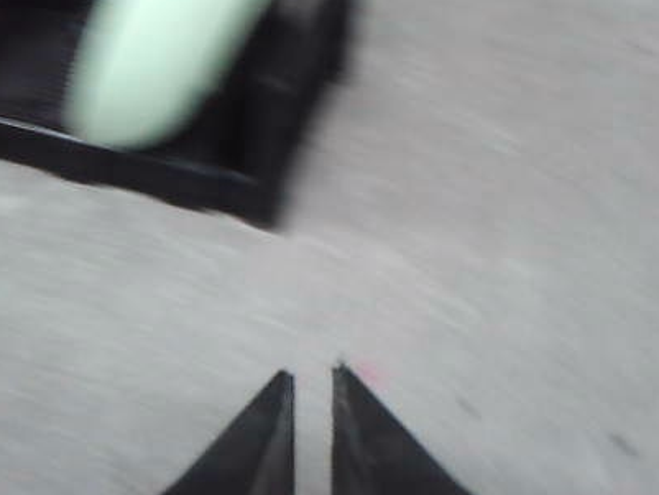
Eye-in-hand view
real distance the point at (143,23) to the point at (12,319) ... 13.0 cm
real distance the point at (184,278) to the point at (64,393) ... 6.2 cm
real distance the point at (488,180) to the point at (506,333) ... 8.2 cm
sensor-to-point at (506,333) distance ... 28.5 cm
distant one of the point at (12,319), the point at (143,23) ... the point at (12,319)
